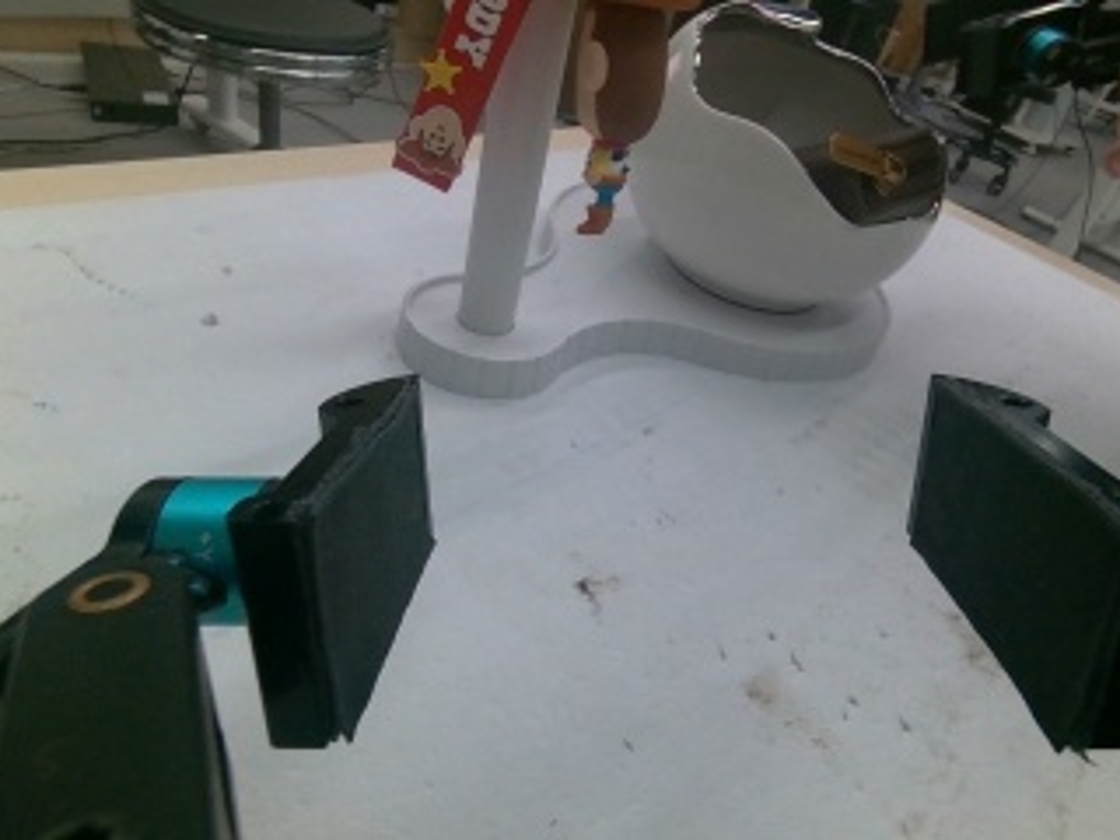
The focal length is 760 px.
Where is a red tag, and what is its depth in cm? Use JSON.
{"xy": [439, 131], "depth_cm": 20.9}
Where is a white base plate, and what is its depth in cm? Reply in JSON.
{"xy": [607, 306], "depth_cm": 29.7}
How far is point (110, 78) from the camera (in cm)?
183.0
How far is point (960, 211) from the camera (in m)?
0.59
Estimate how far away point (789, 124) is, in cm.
34.0
